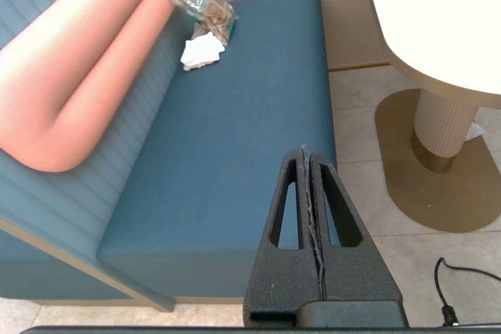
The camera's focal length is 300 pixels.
(1) Any idea how wide the table pedestal at pixel (444, 180) is? In centimeters, please. Reply in plain English.
Solution: The true width of the table pedestal at pixel (444, 180) is 38.9 centimeters.
(2) Quick one: depth of the table pedestal at pixel (444, 180)? In centimeters, please. Reply in plain English.
Solution: The table pedestal at pixel (444, 180) is at a depth of 104.8 centimeters.
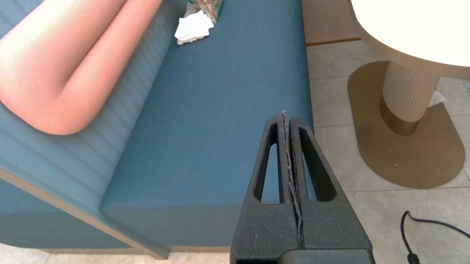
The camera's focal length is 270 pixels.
(3) Quick one: depth of the table pedestal? In centimeters, please. Reply in plain English.
Solution: The table pedestal is at a depth of 103.8 centimeters.
